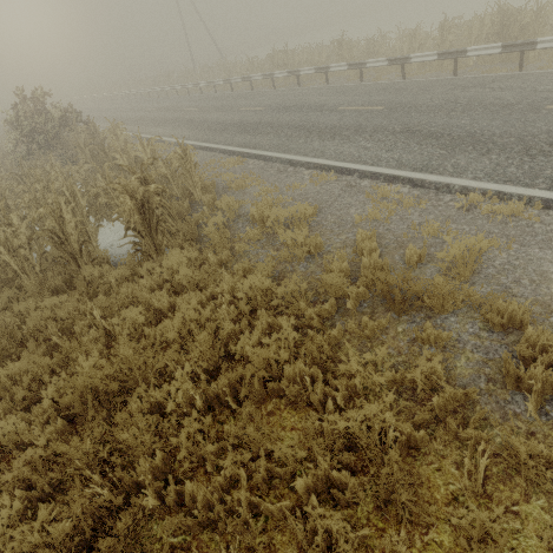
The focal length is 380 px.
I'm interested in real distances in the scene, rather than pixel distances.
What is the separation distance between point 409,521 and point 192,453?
2.02 m

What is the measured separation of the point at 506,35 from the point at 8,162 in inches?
769

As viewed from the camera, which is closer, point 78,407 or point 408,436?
point 408,436

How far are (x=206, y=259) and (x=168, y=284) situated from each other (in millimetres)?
1044

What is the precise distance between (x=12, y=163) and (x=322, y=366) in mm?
17704

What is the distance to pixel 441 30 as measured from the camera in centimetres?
1453

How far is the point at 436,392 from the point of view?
4086 millimetres

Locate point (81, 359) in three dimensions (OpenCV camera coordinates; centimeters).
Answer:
(-250, 104, 472)

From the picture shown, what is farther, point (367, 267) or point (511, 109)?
point (511, 109)

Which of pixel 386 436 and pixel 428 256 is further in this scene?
pixel 428 256

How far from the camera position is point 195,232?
7.79 m

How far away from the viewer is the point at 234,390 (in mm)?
4518

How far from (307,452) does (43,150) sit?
1686cm

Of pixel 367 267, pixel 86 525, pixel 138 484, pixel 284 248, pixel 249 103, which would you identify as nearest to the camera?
pixel 86 525

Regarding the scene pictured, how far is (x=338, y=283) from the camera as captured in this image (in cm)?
512

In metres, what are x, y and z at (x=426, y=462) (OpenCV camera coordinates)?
(1.28, 1.60, 3.65)

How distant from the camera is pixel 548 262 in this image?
5070 millimetres

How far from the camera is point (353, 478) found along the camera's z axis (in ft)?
11.0

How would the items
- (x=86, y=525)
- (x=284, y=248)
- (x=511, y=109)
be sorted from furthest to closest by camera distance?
(x=511, y=109)
(x=284, y=248)
(x=86, y=525)

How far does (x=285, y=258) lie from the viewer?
6366 mm

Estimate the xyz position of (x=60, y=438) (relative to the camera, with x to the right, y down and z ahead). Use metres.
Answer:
(-2.57, 1.89, 4.42)

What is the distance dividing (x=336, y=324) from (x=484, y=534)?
2407 mm
